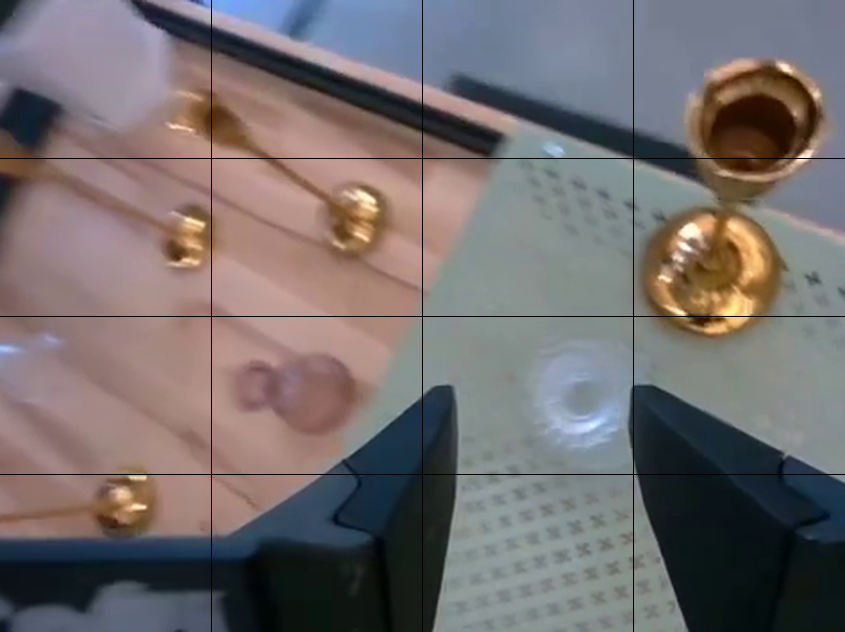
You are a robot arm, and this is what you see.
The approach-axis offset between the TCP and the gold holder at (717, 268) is 7 inches.
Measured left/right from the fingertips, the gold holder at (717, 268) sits 4 inches to the right.
